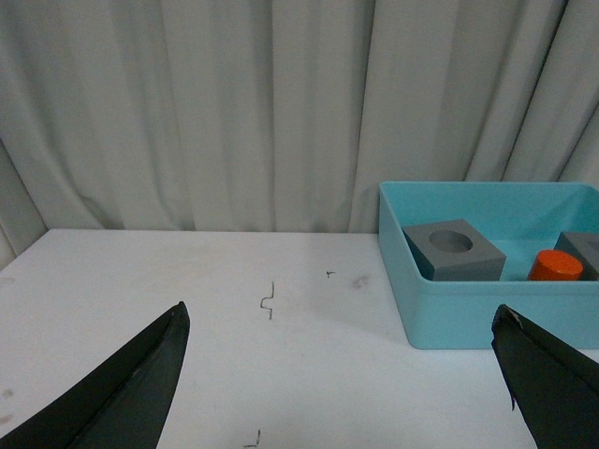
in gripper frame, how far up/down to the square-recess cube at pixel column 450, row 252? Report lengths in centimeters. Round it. down 18
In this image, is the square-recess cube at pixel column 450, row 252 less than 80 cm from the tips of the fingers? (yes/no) yes
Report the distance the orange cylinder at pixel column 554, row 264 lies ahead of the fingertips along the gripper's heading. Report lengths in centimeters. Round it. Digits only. 26
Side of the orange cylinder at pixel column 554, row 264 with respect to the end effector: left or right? right
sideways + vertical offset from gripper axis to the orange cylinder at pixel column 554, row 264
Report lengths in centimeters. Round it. right 28, down 17
